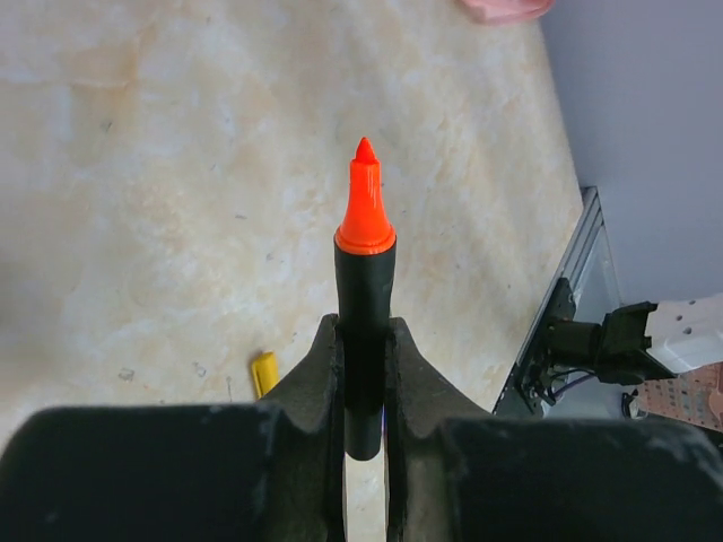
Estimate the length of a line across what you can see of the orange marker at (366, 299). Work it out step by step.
Real size ≈ 1.4 cm
Edge pixels: (339, 299), (390, 299)
Apparent size = 390 - 339 = 51 px
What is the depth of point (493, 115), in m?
0.489
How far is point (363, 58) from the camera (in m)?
0.336
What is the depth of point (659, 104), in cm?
62.5
